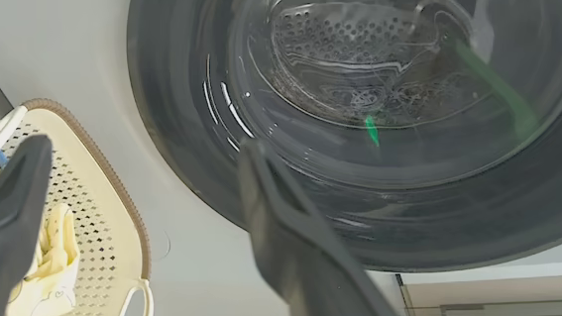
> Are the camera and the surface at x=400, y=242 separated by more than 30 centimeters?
yes
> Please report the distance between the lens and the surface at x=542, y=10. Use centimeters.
45.5 centimeters
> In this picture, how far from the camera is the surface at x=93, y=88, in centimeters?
49.8 centimeters
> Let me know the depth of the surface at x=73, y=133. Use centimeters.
52.3 centimeters
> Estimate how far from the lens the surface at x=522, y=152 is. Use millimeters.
516 millimeters
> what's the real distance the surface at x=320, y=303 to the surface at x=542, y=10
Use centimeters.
45.0 centimeters
